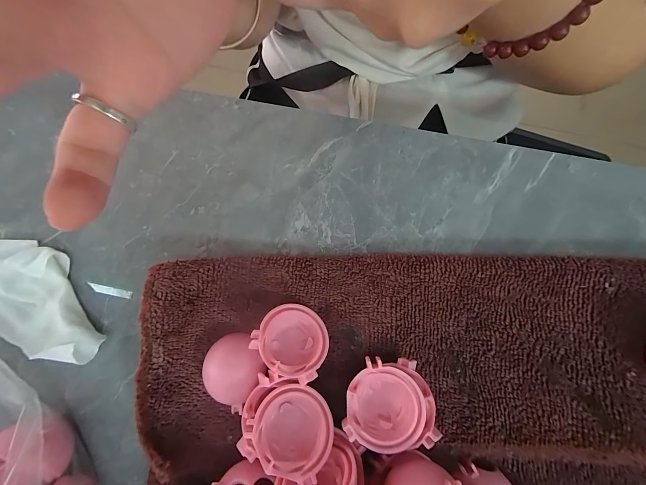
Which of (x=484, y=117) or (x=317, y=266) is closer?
(x=317, y=266)

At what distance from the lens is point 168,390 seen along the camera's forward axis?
124 mm

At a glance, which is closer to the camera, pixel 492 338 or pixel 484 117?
pixel 492 338

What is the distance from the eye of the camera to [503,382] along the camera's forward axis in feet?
0.40

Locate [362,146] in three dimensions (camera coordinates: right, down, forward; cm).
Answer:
(2.1, -5.2, 15.0)

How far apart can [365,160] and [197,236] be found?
0.10 metres

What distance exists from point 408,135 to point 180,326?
0.15 metres

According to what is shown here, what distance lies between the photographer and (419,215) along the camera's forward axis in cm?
14.3

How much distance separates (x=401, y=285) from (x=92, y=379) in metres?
0.15

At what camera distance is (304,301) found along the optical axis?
13.0 centimetres

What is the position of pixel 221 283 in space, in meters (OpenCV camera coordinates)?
(-0.046, 0.019, 0.126)

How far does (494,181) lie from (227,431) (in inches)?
6.92

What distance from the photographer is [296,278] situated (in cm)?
12.9

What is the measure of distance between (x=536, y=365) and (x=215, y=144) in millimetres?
190

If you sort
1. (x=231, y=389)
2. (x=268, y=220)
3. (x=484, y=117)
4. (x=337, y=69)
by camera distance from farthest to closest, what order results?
1. (x=484, y=117)
2. (x=337, y=69)
3. (x=268, y=220)
4. (x=231, y=389)

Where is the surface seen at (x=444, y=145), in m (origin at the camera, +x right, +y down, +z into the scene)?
(0.065, -0.052, 0.148)

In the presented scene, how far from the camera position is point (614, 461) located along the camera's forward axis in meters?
0.12

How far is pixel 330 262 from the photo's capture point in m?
0.13

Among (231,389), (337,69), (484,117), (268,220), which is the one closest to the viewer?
(231,389)

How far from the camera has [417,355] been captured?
125mm

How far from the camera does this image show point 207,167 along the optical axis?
0.15m

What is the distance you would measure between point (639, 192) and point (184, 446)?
0.25 m
